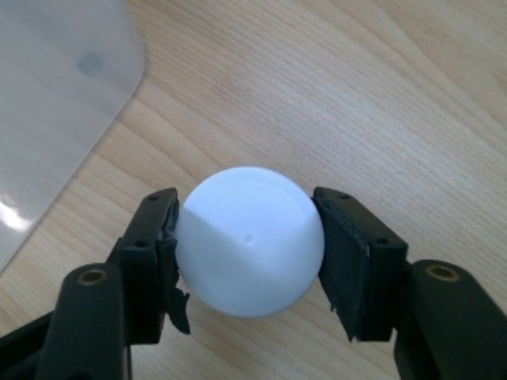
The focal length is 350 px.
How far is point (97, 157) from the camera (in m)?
0.164
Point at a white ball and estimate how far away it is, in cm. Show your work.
Position in the image: (247, 233)
Opposite edges: (250, 167), (250, 315)
Size in pixels = 315 - 167 = 148 px
Physical size ≈ 3.8 cm
Depth = focal length * physical size / size in pixels = 350 * 3.8 / 148 = 9.0 cm
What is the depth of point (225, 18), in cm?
17.1
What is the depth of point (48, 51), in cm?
17.2
